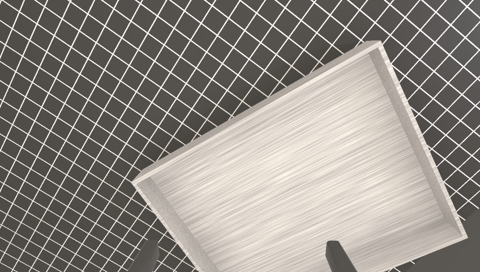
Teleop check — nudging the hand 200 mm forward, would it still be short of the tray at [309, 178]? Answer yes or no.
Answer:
No.
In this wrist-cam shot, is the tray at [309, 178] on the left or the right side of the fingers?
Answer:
Right.
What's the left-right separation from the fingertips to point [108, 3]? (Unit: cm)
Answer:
Left: 11.5 cm.
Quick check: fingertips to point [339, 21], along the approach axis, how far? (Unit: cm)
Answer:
About 11.8 cm.
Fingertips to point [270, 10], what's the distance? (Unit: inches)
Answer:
About 7.4 in.
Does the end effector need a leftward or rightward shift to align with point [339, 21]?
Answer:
Right.
